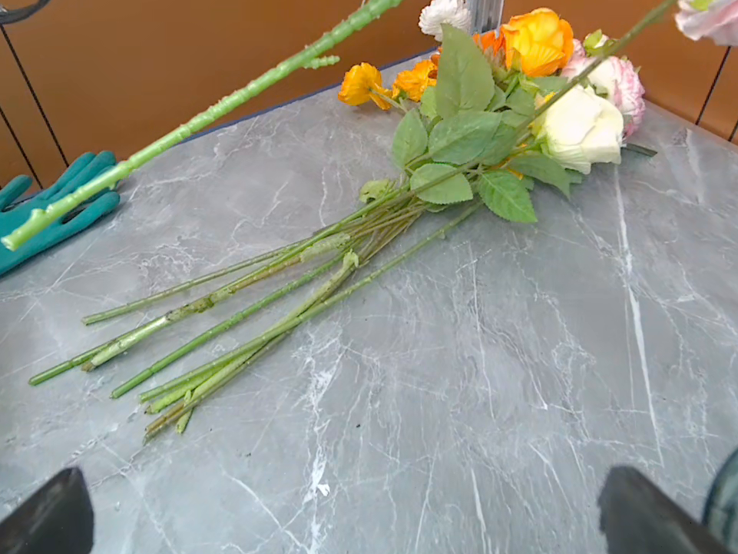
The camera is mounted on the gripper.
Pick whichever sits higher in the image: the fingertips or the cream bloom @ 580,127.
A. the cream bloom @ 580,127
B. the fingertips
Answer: A.
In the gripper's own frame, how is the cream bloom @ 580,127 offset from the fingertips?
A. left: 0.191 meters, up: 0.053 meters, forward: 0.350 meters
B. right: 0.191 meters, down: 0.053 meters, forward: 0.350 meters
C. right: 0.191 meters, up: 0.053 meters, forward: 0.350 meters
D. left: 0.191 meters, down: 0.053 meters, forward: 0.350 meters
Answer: B.
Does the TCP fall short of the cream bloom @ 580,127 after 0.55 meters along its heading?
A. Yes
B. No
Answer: B.
